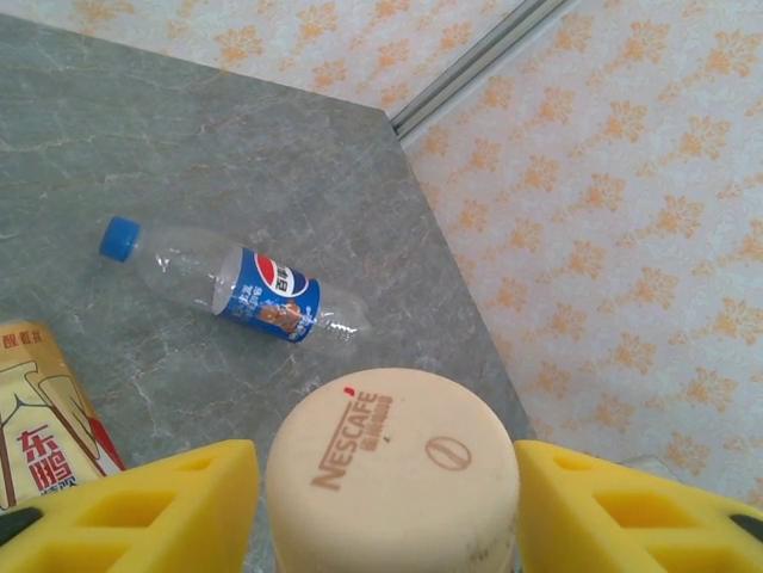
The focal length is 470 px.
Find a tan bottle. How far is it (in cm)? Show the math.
Location: (394, 476)
Edges: (267, 470), (516, 470)
Size in the image = 516 - 267 = 249 px
Real size: about 3.9 cm
Distance = focal length * real size / size in the image = 470 * 3.9 / 249 = 7.4 cm
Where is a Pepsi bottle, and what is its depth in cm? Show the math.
Location: (188, 265)
Edges: (104, 235), (368, 329)
Size in the image = sqrt((368 - 104)^2 + (329 - 235)^2) = 280 px
Real size: about 22.9 cm
Distance = focal length * real size / size in the image = 470 * 22.9 / 280 = 38.4 cm
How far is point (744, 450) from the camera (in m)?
0.565
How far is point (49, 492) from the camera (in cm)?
22.3
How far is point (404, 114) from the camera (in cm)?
78.5
